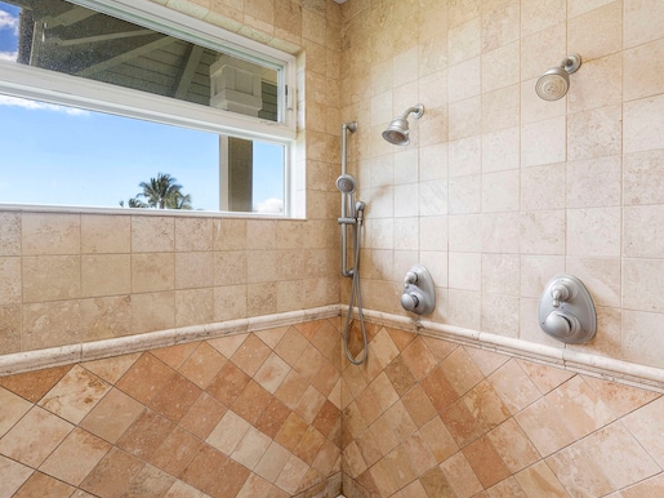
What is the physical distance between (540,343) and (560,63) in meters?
0.91

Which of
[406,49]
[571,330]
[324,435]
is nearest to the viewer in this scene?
[571,330]

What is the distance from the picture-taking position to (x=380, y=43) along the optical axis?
177 centimetres

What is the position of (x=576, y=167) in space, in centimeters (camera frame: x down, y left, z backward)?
(-26, -78, -115)

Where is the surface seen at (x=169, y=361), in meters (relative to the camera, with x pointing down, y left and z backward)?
(0.43, 0.62, -1.53)

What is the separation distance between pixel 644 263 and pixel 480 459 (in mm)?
915

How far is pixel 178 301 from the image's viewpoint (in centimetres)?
155

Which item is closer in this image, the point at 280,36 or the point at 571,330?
the point at 571,330

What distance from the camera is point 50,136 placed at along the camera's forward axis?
4.65 ft

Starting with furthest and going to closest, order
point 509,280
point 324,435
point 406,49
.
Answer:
point 324,435 → point 406,49 → point 509,280

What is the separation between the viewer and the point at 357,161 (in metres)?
1.91

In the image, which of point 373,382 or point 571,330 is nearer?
point 571,330

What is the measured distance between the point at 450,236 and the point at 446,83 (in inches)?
24.5

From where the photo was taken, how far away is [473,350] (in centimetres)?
144

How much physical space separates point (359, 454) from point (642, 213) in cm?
161

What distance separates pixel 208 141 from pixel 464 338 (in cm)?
139

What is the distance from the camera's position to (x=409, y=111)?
154 centimetres

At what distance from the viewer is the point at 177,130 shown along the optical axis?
5.47 feet

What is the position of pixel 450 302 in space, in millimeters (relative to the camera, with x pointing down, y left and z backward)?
(216, -483, -1518)

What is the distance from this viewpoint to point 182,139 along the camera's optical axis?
5.50 feet

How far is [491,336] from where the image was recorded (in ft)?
4.51

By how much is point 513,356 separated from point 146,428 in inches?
54.1
